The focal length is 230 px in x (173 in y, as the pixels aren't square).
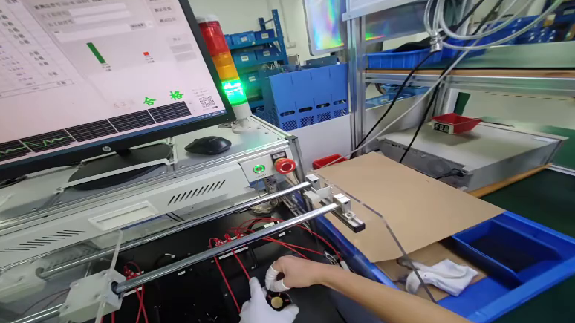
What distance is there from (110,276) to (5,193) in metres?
0.380

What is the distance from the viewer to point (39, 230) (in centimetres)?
33.1

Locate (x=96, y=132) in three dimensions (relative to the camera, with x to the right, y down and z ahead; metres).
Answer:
(-0.339, -0.070, 0.391)

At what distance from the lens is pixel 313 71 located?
869 mm

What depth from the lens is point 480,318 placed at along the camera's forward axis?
0.389 metres

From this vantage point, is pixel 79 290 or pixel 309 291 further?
pixel 309 291

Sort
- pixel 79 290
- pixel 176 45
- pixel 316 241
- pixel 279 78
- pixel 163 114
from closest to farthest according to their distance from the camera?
pixel 79 290
pixel 176 45
pixel 163 114
pixel 316 241
pixel 279 78

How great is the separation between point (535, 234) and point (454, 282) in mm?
227

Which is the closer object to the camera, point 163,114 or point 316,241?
point 163,114

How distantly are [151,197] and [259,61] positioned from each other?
144.45 inches

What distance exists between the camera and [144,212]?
37.4cm

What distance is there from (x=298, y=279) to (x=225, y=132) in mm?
423

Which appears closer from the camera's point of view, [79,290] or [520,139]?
[79,290]

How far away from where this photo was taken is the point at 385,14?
0.928m

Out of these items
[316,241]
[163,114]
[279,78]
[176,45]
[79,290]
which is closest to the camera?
[79,290]

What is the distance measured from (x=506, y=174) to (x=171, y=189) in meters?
0.988

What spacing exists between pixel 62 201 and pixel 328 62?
0.951 m

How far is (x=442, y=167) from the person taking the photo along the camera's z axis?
32.85 inches

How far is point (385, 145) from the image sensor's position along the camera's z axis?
105.5cm

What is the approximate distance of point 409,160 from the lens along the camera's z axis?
3.162 feet

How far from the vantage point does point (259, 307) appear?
0.352 metres

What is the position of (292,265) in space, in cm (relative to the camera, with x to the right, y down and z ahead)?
(0.8, 23.7, 40.2)

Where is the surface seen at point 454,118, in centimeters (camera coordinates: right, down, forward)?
(69.6, -23.9, 103.7)
